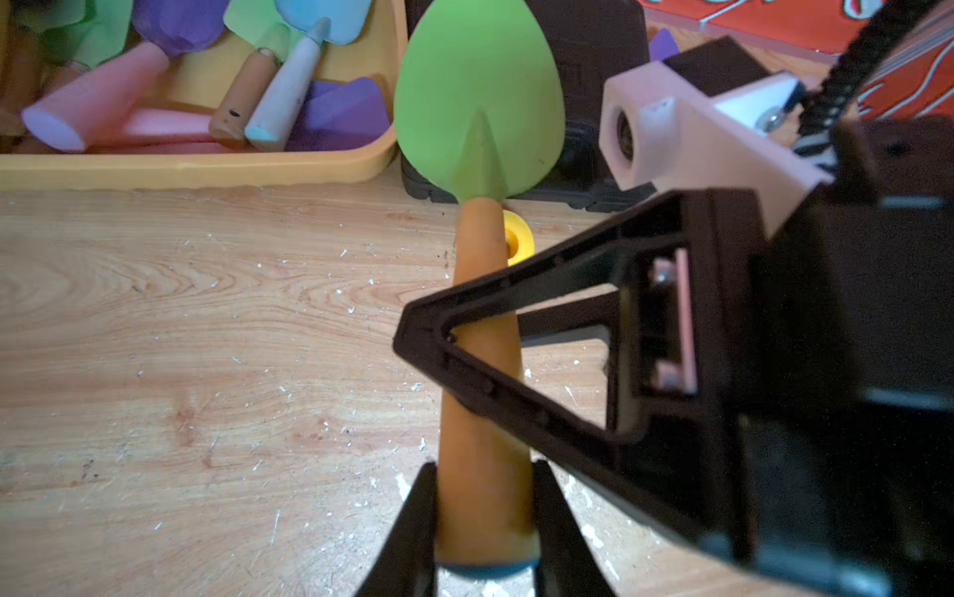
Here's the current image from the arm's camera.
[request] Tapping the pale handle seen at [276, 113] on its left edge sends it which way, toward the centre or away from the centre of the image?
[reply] Toward the centre.
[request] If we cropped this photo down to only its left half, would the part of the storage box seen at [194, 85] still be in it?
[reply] Yes.
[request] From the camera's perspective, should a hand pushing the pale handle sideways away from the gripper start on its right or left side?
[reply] Right.
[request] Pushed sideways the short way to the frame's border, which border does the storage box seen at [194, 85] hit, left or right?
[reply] Left.
